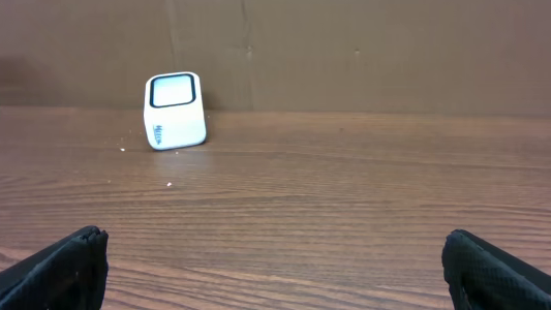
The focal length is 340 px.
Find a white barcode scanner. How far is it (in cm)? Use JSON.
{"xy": [175, 123], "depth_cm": 51.1}
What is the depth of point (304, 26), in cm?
57.3
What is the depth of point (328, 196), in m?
0.405
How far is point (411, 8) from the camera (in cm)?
53.2
